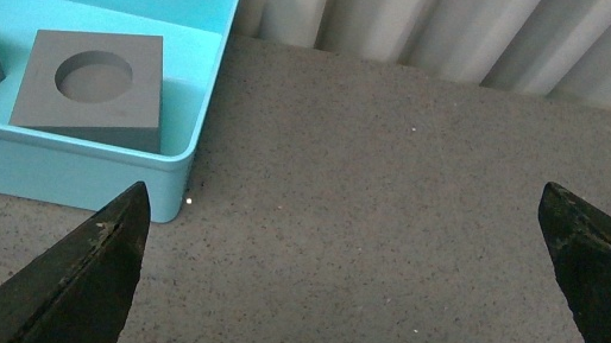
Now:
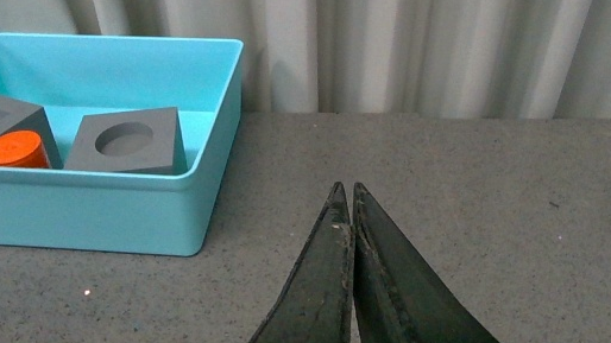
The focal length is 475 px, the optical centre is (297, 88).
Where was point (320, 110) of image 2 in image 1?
[317, 47]
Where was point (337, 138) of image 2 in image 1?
[335, 87]
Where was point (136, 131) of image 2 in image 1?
[109, 62]
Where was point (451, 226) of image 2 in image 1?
[449, 218]
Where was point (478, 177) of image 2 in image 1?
[480, 161]
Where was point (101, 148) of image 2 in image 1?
[62, 82]
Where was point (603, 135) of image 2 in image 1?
[602, 129]
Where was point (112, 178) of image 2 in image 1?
[82, 146]
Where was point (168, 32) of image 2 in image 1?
out of view
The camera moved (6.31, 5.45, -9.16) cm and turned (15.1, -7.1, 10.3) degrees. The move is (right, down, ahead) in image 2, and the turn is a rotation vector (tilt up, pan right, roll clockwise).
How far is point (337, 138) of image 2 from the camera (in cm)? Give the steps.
Same point in image 1: (335, 87)
Lens distortion: small
With the camera's turn undone = (335, 87) rotated by (-15.1, 7.1, -10.3) degrees = (408, 203)
Shift in x = 408 - 337 = 71 px
Pixels from centre = 408 - 297 = 111 px
Depth = (focal length × move right - pixels from centre × move ahead) / shift = (475 × 6.31 - 111 × (-9.16)) / 71 = (2997.25 - (-1016.76)) / 71 = 4014.01 / 71 = 56.5 cm
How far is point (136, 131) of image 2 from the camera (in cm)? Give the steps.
Same point in image 1: (109, 62)
Lens distortion: small
With the camera's turn undone = (109, 62) rotated by (-15.1, 7.1, -10.3) degrees = (179, 216)
Shift in y = 216 - 131 = 85 px
Pixels from centre = 216 - 88 = 128 px
Depth = (focal length × move down - pixels from centre × move ahead) / shift = (475 × 5.45 - 128 × (-9.16)) / 85 = (2588.75 - (-1172.48)) / 85 = 3761.23 / 85 = 44.2 cm
